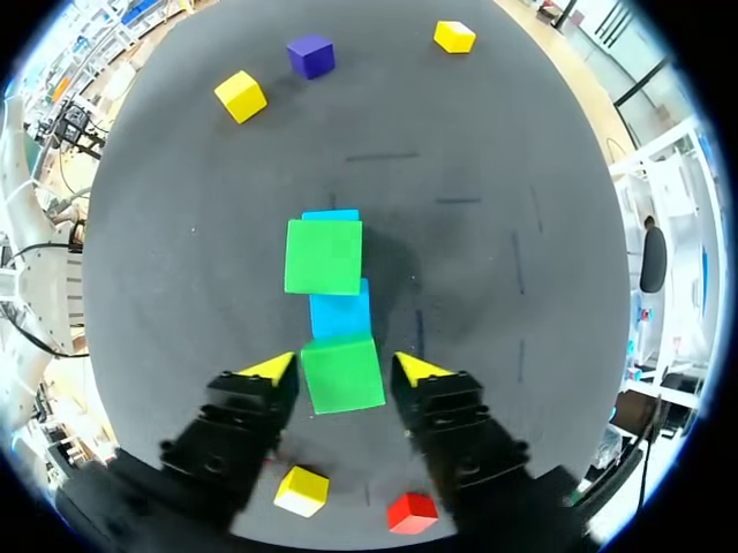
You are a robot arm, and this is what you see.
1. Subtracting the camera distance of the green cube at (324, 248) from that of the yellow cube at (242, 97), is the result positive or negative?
positive
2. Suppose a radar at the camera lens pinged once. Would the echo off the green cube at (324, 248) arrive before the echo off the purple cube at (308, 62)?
yes
